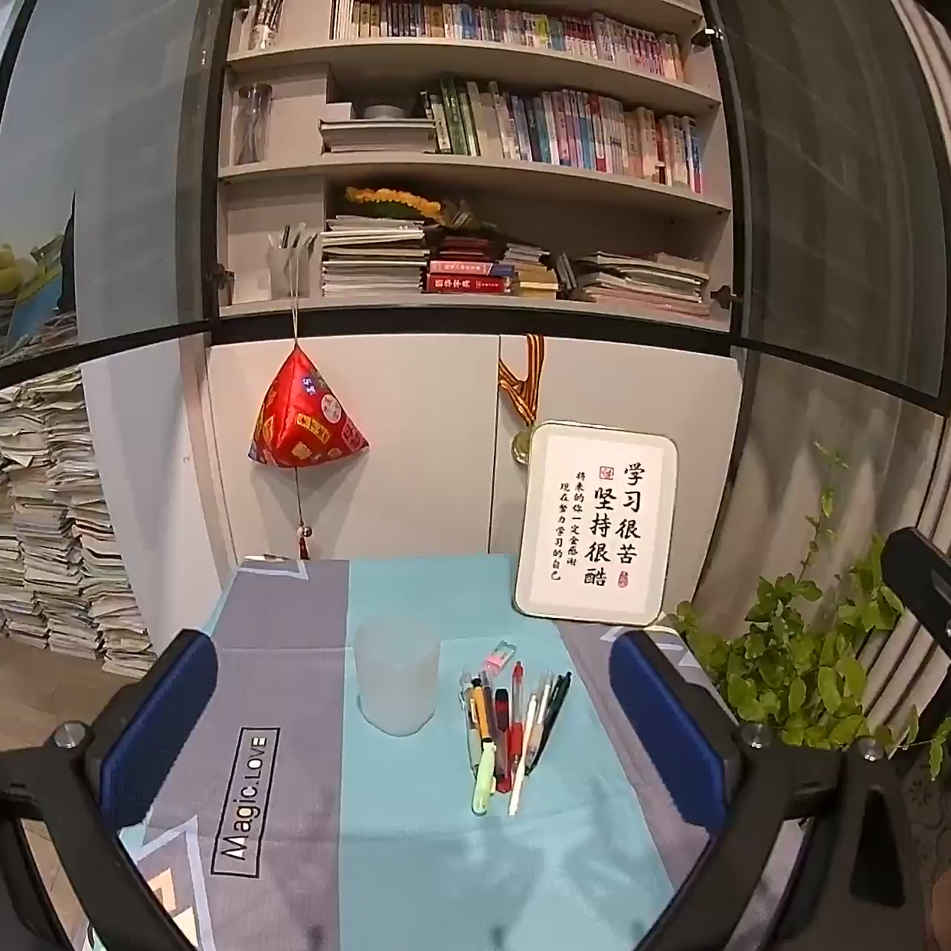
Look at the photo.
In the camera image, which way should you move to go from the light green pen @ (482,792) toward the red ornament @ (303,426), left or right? left
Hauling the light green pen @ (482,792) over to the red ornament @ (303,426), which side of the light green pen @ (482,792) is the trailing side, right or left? right
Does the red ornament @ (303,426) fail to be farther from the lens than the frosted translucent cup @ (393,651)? no
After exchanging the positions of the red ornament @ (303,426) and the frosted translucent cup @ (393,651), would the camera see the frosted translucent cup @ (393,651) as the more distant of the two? yes
